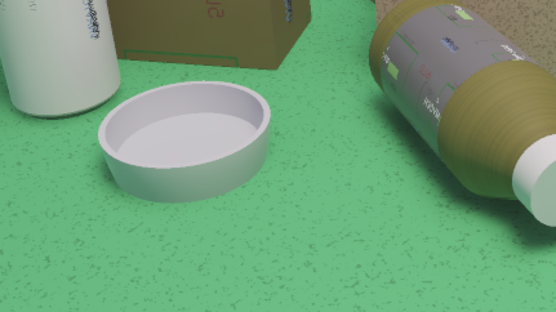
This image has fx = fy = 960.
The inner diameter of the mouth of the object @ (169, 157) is 0.067 m.
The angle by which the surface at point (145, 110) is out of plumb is 8°.
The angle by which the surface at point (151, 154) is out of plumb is 90°.
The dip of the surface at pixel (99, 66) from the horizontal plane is 90°.
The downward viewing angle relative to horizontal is 32°.
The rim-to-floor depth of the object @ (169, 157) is 0.014 m.
